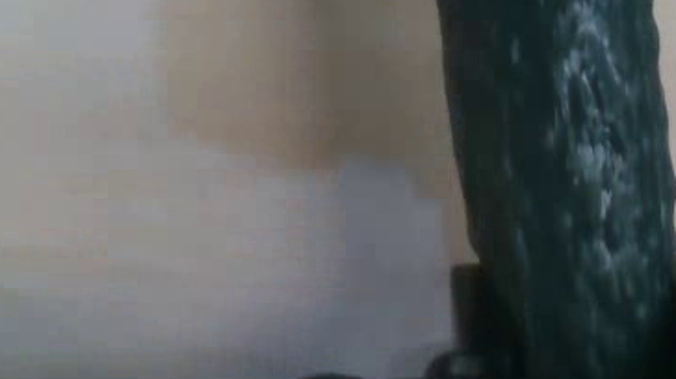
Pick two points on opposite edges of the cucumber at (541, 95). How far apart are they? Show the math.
Real size ≈ 3.2 cm
Opposite edges: (449, 111), (660, 76)
Size in the image = √((660 − 449)² + (111 − 76)²) = 214 px
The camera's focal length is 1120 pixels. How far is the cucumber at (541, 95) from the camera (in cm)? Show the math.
Distance = focal length × real size ÷ size in the image = 1120 × 3.2 ÷ 214 = 16.7 cm
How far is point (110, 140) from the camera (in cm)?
24.5
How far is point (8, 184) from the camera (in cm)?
24.1
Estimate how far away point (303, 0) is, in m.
0.252
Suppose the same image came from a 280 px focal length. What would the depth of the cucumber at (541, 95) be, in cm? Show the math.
Distance = focal length × real size ÷ size in the image = 280 × 3.2 ÷ 214 = 4.2 cm
